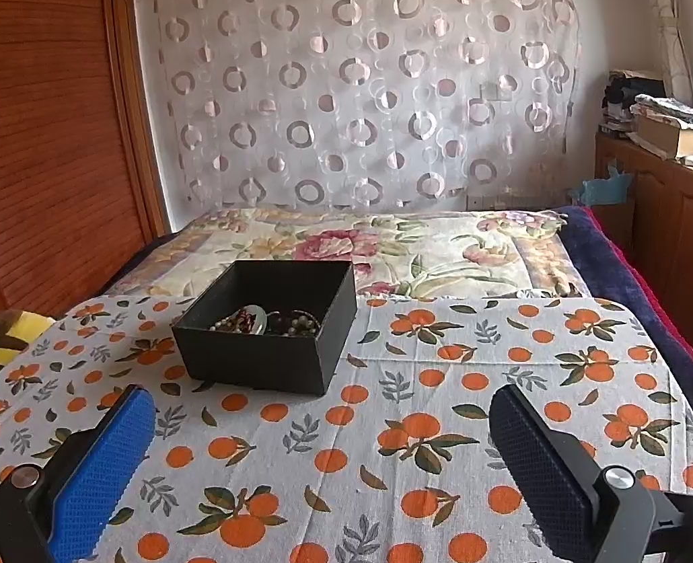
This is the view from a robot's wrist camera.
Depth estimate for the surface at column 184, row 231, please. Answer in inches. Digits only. 56.7
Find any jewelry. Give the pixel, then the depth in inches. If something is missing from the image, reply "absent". column 267, row 322, 14.4 inches
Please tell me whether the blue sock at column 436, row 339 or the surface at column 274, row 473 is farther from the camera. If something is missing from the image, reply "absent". absent
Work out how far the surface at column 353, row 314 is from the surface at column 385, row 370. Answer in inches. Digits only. 3.1
